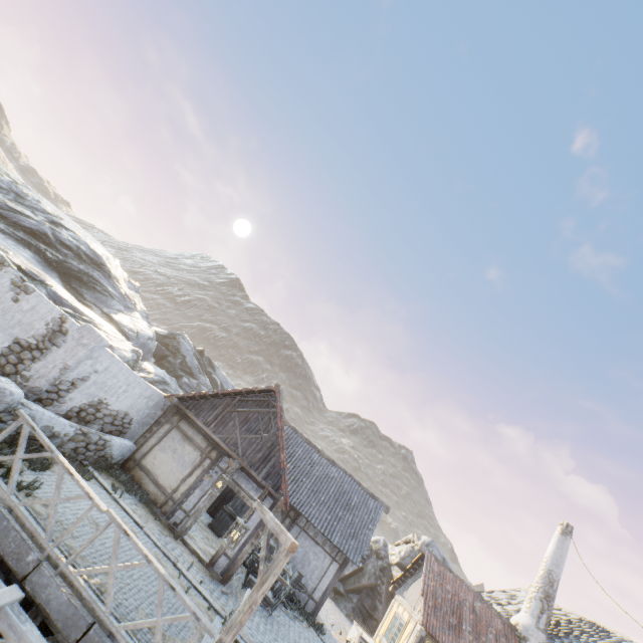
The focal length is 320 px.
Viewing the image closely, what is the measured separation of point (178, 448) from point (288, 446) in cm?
741

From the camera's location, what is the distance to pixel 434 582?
54.6ft

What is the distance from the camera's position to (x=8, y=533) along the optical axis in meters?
5.90

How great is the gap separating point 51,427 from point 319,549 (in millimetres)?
12957

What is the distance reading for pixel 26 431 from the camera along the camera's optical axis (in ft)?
22.1

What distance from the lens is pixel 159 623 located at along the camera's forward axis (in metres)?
5.58

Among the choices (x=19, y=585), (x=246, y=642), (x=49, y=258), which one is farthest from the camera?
(x=49, y=258)

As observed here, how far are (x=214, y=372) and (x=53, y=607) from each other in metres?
28.5

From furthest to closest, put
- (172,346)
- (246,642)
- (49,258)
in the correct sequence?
(172,346)
(49,258)
(246,642)

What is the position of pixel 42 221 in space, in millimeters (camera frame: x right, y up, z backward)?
(-16842, 6039, -19422)

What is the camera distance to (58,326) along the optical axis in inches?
356

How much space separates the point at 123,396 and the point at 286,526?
1045cm

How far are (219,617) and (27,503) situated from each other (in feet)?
19.7

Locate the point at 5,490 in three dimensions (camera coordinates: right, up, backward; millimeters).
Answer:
(-6131, -3285, -6238)

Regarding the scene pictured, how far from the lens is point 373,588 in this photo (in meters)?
22.6

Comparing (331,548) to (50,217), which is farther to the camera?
(50,217)

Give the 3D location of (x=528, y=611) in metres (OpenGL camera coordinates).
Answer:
(11.01, -15.38, -17.06)

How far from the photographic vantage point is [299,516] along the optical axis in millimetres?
16172

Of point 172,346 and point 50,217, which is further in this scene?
point 172,346

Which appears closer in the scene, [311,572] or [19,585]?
[19,585]

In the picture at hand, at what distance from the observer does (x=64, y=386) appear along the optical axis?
9.03m

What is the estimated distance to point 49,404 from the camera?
895 cm

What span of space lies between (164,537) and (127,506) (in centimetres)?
157
